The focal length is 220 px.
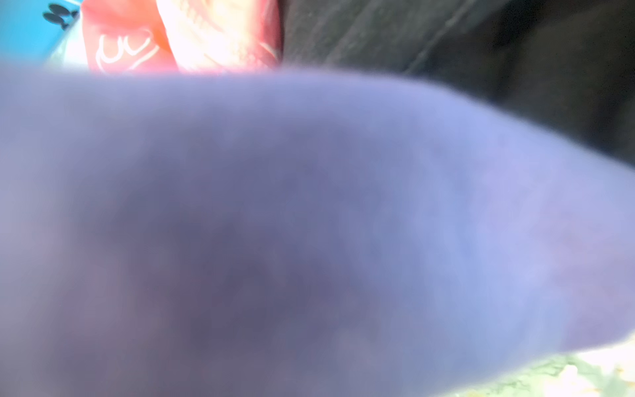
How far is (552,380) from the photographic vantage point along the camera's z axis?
15.5 cm
